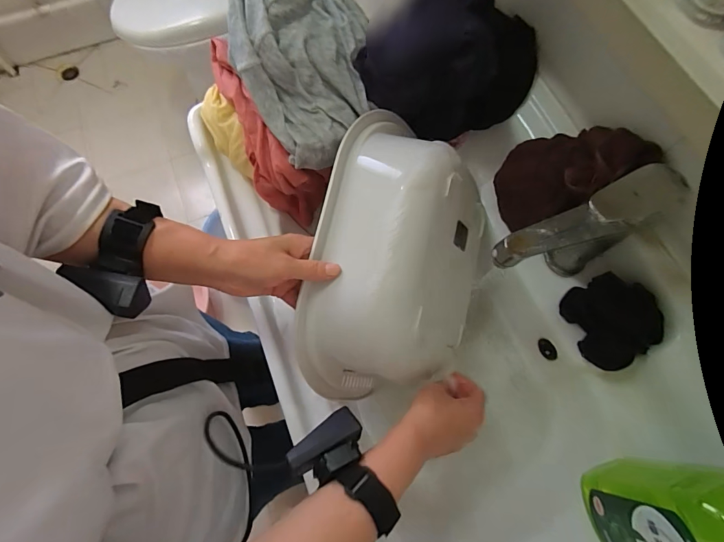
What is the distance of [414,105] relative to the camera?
0.488 m

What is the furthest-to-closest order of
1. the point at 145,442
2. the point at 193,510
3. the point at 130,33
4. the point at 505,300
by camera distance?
the point at 130,33 → the point at 505,300 → the point at 193,510 → the point at 145,442

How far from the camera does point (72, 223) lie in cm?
32.2

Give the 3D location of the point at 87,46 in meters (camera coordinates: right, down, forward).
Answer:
(-1.107, -0.904, 1.557)

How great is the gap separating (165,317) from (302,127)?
25.8 centimetres

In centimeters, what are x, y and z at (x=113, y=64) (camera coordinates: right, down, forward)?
(-100.2, -83.3, 155.8)

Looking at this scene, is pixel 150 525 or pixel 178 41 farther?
pixel 178 41

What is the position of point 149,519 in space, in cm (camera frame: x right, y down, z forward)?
(-16.8, 19.7, 30.6)

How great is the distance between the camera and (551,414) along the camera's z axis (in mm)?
506

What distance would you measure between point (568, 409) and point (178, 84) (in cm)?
166.0

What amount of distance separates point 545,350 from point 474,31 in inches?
15.41

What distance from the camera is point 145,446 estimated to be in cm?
29.8

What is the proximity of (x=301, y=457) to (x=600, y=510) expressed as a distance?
0.317 m

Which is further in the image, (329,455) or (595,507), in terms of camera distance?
(595,507)

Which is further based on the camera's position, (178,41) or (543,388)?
(178,41)

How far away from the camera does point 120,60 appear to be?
1547mm

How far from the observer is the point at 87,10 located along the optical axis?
58.27 inches

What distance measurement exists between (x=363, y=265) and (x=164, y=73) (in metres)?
1.561

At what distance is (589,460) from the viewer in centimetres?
47.1

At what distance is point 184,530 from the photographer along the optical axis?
1.100 ft

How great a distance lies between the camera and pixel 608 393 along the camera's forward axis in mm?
477

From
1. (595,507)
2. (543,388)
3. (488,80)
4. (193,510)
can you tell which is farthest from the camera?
(543,388)

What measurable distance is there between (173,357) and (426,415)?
0.837 feet
